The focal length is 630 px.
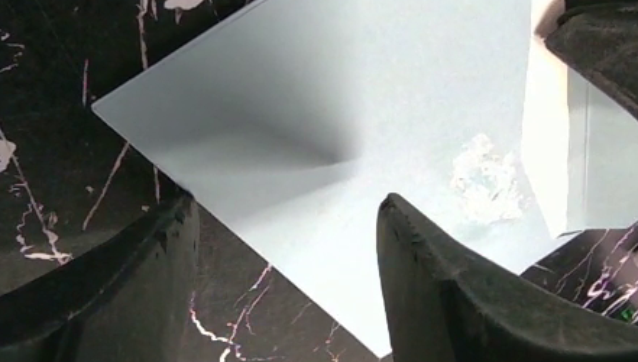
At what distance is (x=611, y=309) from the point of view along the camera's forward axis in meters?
0.466

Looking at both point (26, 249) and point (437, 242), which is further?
point (26, 249)

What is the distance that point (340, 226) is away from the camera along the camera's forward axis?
18.7 cm

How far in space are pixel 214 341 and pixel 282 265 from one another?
0.042m

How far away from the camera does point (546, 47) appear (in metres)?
0.164

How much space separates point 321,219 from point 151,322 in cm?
7.8

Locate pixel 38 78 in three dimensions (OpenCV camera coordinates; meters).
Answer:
(-0.049, -0.018, 0.105)

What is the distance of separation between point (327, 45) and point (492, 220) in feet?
0.422

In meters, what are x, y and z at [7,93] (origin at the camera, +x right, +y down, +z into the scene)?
(-0.054, -0.015, 0.104)

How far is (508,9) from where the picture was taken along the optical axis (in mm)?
146

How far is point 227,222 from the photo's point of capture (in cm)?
16.0

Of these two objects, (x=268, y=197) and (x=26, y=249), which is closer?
(x=26, y=249)

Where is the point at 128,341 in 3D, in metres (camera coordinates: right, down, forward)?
(-0.028, 0.023, 0.092)

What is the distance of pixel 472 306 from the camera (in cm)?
8.1

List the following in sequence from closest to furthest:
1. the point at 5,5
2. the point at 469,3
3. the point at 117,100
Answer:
1. the point at 5,5
2. the point at 117,100
3. the point at 469,3

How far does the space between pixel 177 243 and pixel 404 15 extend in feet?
0.221

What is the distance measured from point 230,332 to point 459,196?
0.087 metres

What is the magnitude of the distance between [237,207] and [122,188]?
32 millimetres

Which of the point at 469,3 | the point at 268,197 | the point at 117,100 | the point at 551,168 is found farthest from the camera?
the point at 551,168

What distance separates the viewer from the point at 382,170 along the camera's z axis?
0.569ft

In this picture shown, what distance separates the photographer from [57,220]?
0.133 m

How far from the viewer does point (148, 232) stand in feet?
0.362

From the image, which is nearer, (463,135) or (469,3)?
(469,3)
